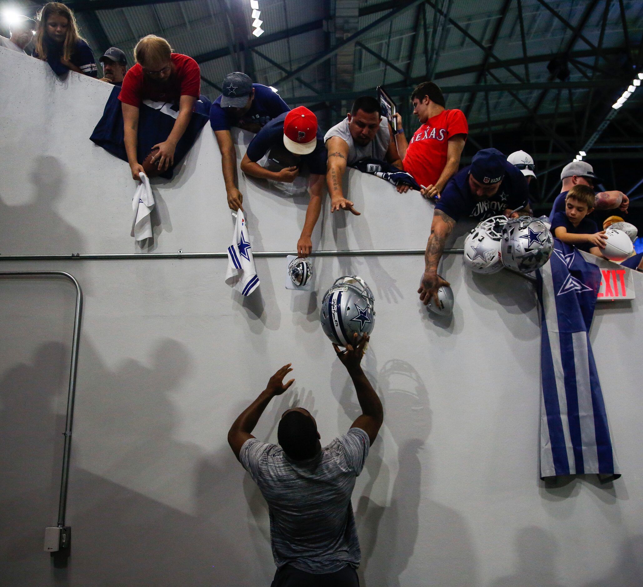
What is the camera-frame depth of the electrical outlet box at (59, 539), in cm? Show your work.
Edge pixels: (44, 539), (70, 539)
True size across the line of sight ≈ 15.1 cm
Size in pixels = 70 − 44 = 26 px
Focal length ≈ 490 px
Distance = focal length × true size ÷ size in pixels = 490 × 15.1 ÷ 26 = 284.6 cm
